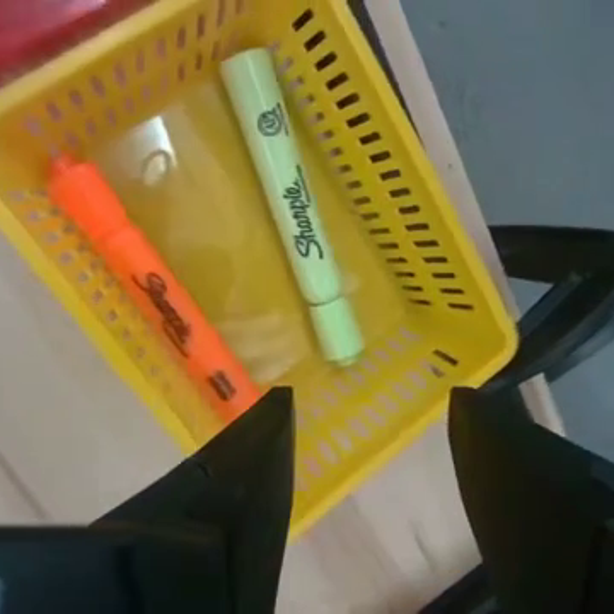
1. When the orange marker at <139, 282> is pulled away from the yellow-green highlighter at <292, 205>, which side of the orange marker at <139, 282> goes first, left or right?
left
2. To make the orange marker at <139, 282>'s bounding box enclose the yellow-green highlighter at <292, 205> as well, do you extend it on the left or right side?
right
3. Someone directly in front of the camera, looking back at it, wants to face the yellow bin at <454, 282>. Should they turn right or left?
left
